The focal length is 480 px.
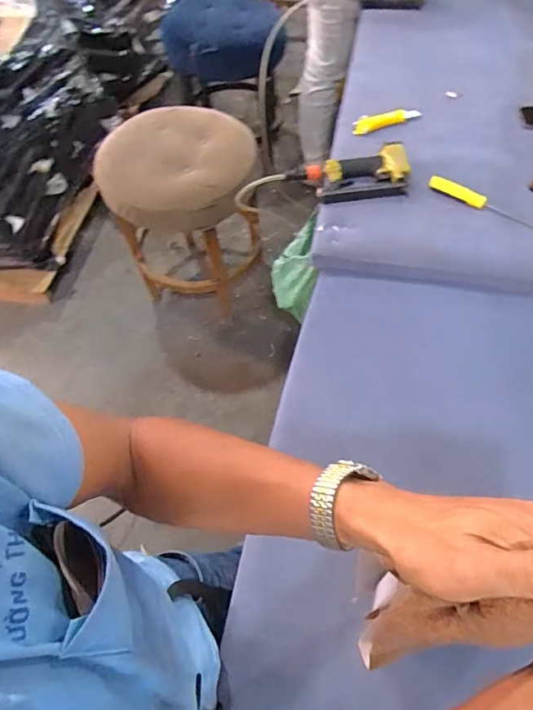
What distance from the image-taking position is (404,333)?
87.1 centimetres

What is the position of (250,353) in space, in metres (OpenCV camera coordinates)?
(-0.053, -0.011, 1.786)

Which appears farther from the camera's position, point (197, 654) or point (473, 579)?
point (197, 654)

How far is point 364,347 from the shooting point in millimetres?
886

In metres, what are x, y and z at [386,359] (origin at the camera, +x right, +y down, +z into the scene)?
(0.223, 0.005, 0.871)

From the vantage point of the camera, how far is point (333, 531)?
1.027ft

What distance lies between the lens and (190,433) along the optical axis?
0.387 metres

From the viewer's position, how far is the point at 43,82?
75.56 inches

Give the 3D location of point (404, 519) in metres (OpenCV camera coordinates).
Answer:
(0.083, 0.098, 0.284)

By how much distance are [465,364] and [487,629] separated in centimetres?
61.9

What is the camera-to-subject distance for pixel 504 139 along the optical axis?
3.354ft

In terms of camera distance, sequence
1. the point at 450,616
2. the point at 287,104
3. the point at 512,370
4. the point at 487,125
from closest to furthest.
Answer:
the point at 450,616
the point at 512,370
the point at 487,125
the point at 287,104

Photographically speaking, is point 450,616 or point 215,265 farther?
point 215,265

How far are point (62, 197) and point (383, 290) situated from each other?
1653mm

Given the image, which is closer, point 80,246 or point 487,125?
point 487,125

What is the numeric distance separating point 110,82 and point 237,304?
146.8cm

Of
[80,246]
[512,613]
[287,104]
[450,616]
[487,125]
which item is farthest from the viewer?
[287,104]

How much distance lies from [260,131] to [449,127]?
5.173 feet

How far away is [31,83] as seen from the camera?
1.850 metres

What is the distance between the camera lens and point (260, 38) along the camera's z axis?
1.863 m

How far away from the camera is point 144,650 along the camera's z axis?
363 millimetres

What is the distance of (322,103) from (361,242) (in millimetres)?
1245

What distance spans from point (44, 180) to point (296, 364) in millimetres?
1587
